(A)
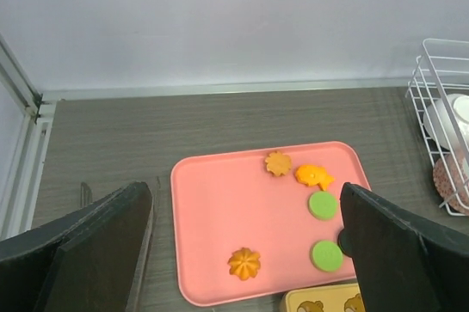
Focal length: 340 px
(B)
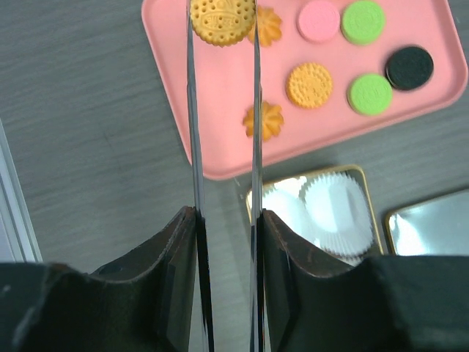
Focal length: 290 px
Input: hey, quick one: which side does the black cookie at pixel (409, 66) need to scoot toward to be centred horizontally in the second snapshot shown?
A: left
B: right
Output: A
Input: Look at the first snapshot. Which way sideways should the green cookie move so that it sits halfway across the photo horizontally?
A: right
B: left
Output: B
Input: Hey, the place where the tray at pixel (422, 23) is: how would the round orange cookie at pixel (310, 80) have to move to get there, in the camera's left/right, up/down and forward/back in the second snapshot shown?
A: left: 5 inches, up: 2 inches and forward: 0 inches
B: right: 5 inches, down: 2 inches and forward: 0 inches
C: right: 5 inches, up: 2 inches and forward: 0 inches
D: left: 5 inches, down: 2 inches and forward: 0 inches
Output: C
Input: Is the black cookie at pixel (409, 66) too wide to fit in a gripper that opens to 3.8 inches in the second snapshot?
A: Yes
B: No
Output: B
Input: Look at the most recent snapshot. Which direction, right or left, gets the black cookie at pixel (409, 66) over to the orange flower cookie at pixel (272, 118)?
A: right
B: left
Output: B
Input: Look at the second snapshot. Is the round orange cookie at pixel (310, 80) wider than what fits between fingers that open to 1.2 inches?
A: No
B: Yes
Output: B
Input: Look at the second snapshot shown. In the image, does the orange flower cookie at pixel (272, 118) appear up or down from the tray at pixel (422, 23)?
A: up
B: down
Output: B
